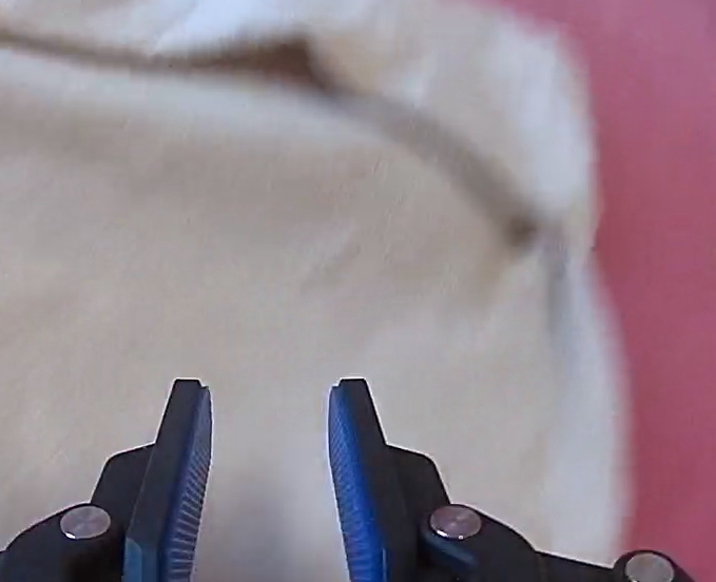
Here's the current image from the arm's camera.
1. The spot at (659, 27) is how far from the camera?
59.6 centimeters
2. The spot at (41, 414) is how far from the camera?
19.4 centimeters
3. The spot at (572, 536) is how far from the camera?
25.2 centimeters
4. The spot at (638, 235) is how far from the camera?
39.0 centimeters
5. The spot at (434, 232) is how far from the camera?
30.7 centimeters
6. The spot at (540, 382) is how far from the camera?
29.1 centimeters
